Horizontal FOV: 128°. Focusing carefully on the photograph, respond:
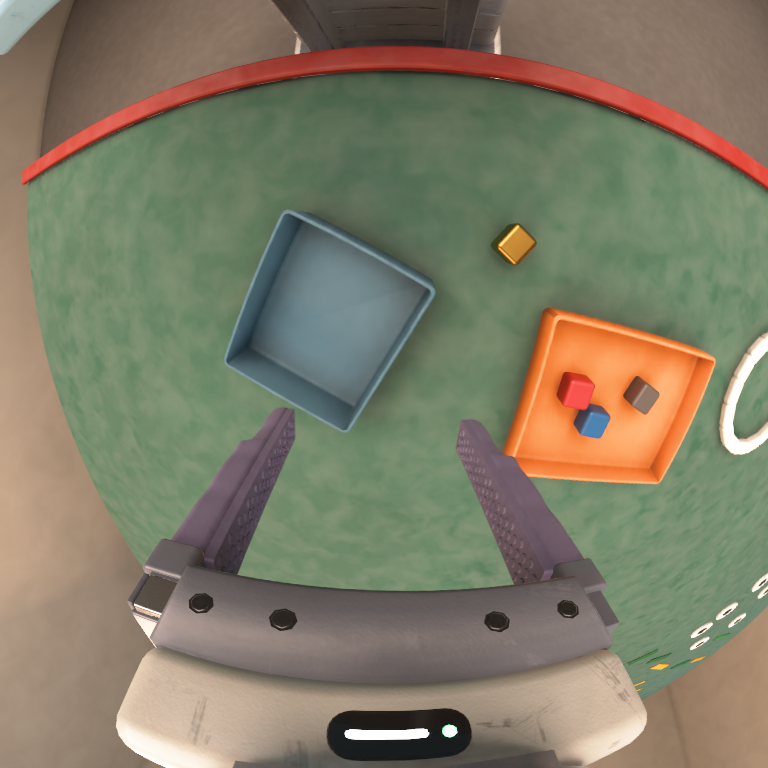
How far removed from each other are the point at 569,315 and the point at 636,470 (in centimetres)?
28.2

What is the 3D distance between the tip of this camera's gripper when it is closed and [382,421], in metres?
0.258

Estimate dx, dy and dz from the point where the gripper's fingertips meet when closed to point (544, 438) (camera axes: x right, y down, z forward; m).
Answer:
(0.208, 0.047, 0.235)

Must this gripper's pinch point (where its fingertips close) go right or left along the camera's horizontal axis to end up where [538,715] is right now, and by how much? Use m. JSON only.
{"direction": "right", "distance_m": 0.025}

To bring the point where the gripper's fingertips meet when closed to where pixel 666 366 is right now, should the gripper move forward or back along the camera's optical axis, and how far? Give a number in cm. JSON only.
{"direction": "forward", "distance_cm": 17.2}

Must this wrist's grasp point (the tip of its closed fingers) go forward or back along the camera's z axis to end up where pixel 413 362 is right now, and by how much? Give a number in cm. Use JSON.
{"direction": "forward", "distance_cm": 21.9}

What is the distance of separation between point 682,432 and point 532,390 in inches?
10.09

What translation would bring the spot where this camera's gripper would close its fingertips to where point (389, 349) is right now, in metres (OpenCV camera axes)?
(0.009, -0.060, 0.210)

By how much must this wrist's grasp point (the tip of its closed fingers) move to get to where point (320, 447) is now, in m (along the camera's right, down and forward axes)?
(-0.082, 0.063, 0.285)

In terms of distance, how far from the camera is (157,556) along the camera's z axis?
0.197 ft

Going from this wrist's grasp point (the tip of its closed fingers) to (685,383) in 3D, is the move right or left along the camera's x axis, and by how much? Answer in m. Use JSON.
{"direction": "right", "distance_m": 0.418}

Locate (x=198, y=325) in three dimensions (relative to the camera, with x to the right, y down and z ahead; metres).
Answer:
(-0.241, -0.076, 0.397)

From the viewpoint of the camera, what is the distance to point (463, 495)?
46.0cm

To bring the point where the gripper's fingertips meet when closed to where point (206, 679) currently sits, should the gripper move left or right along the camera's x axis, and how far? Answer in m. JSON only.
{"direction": "left", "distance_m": 0.022}

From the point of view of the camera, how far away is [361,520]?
50.4 centimetres

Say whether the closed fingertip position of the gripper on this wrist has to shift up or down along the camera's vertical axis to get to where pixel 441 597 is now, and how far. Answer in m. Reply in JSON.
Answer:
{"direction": "down", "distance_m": 0.017}

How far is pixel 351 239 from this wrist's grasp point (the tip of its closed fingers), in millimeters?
195

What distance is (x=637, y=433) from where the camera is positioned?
383 millimetres

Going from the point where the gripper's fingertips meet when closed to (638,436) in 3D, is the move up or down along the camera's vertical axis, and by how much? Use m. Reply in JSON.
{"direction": "down", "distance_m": 0.051}

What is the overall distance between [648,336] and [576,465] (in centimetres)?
19.7
